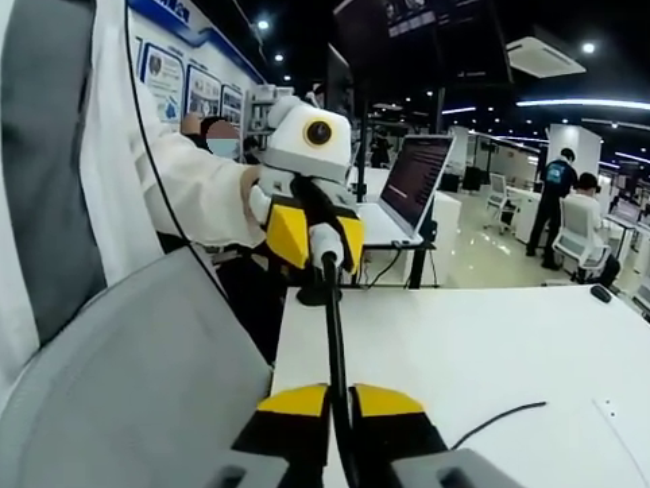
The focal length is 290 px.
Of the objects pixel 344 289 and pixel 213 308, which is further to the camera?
pixel 344 289

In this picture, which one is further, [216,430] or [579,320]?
[579,320]

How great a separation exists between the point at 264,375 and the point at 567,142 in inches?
264.63

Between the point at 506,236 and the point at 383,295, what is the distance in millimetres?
4080

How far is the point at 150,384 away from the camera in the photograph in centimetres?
21.2

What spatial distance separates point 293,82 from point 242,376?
205.26 inches

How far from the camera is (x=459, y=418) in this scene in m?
0.32

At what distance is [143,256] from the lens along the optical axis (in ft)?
0.94

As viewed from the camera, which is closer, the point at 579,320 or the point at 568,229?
the point at 579,320

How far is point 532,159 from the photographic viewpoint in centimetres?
453.0

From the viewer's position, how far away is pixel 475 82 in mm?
430

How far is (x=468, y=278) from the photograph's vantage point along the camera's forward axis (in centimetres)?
243.4

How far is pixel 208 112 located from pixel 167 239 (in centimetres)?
293.7

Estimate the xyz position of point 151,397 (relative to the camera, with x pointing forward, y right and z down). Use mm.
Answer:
(207, -171, 143)

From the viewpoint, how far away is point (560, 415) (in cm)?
27.7

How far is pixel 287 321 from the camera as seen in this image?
55.2 cm

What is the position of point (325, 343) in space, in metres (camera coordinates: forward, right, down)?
(0.495, 0.000, 0.180)

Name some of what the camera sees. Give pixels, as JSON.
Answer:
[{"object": "cable", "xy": [333, 325]}]
